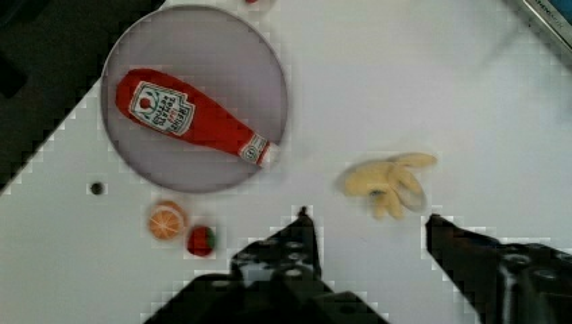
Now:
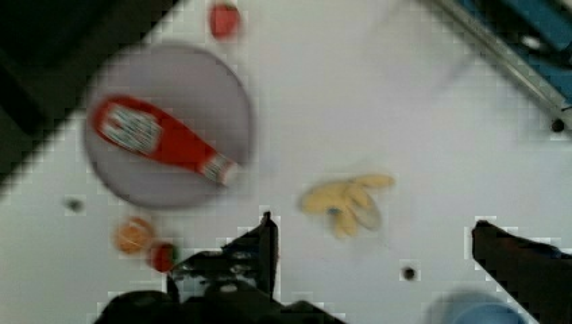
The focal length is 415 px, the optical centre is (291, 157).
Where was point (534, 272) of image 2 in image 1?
on the gripper
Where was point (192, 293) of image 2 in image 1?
on the gripper
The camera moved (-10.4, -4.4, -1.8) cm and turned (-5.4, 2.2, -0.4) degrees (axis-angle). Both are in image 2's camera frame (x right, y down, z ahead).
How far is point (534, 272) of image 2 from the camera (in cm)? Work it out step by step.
In image 1: it moves with the camera, so can't triangulate
Depth ≈ 13.1 cm
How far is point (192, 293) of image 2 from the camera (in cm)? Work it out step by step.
In image 1: it moves with the camera, so can't triangulate
Depth ≈ 10.4 cm
